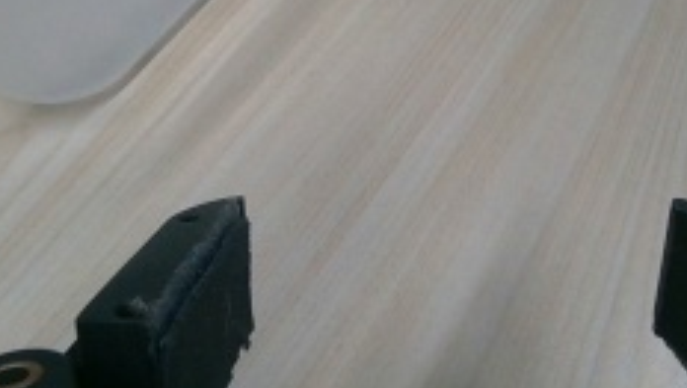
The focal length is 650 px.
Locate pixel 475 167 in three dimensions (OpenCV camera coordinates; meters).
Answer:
(0.036, -0.007, 0.171)

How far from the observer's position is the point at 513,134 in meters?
0.18

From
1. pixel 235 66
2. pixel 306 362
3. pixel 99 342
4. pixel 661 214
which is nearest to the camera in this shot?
pixel 99 342

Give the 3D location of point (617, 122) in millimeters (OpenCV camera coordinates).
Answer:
(79, -21, 180)

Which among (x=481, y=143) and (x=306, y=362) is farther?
(x=481, y=143)

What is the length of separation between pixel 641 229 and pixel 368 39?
9.5cm

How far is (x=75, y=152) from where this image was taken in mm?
173

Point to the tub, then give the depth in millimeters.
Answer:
[54, 25], 144 millimeters

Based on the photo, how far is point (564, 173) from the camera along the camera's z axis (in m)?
0.17

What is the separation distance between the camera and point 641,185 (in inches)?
6.65

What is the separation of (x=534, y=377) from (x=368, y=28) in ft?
0.37

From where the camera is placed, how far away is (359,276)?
15.5 cm

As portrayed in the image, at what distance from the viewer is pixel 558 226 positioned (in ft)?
0.53

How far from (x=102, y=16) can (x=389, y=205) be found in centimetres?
8.1

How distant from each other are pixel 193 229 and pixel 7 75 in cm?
10.5

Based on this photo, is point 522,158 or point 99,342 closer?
point 99,342

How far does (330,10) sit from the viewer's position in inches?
7.92

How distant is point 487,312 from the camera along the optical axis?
0.15 meters
